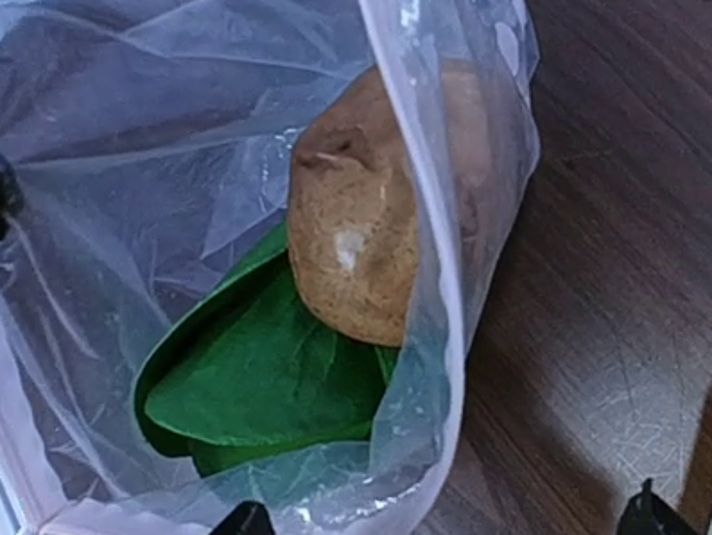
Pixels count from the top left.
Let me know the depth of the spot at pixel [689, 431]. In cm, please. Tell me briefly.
Looking through the camera, the spot at pixel [689, 431] is about 25.0 centimeters away.
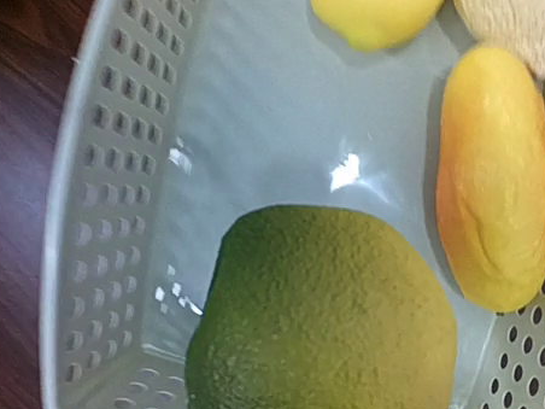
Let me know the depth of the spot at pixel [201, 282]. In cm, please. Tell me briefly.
Looking through the camera, the spot at pixel [201, 282] is about 20.5 centimeters away.
